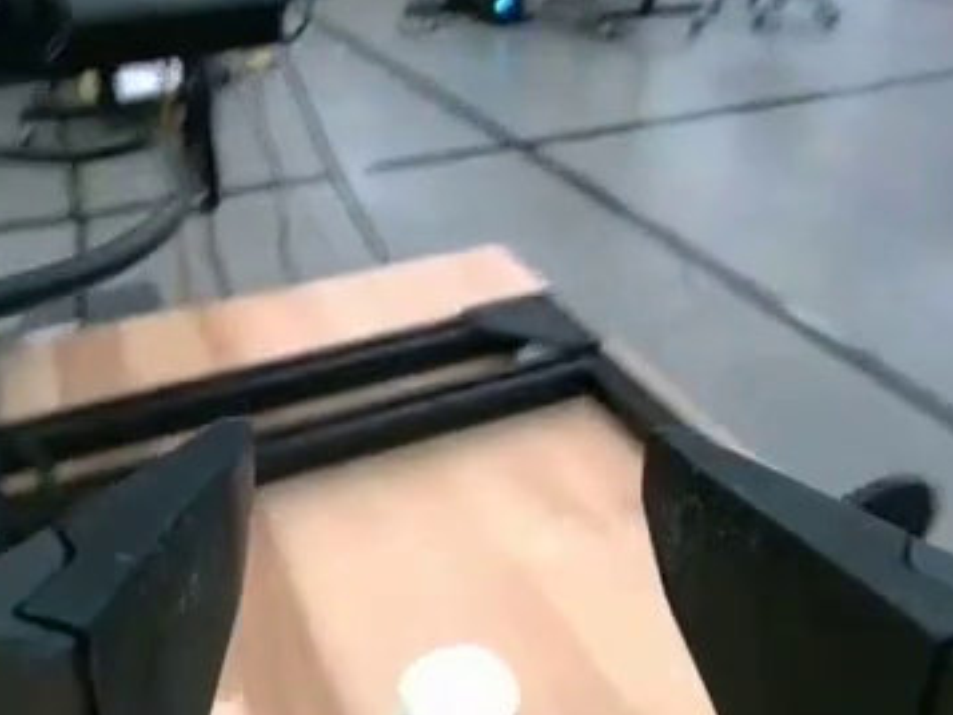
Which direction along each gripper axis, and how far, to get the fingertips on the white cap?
right by 0.010 m, down by 0.106 m, forward by 0.074 m
